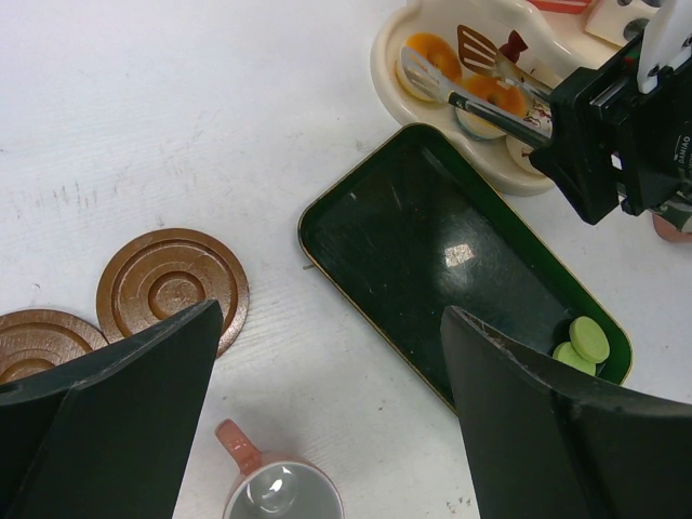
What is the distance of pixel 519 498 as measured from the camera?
3.27 inches

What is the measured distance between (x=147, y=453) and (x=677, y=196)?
28.6 centimetres

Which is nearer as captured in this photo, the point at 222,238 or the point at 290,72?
the point at 222,238

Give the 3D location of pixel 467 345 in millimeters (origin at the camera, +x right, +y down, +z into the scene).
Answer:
(34, 23, 118)

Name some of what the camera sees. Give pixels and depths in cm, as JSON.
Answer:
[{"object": "pink cup", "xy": [283, 492], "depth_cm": 28.4}]

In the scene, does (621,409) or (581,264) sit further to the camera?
(581,264)

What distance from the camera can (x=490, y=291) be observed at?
400 millimetres

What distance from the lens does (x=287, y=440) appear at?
12.79 inches

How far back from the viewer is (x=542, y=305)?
41.2 centimetres

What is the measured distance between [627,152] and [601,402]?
7.74 inches

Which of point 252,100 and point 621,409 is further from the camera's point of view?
point 252,100

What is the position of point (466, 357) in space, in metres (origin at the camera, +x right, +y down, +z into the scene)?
(0.035, 0.026, 0.119)

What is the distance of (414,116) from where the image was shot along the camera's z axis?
16.14 inches

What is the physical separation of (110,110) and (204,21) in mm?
123

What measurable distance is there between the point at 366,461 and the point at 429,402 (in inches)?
2.84

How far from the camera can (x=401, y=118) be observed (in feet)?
1.356

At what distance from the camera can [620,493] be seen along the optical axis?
0.187ft

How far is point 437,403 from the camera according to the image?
36.3 centimetres
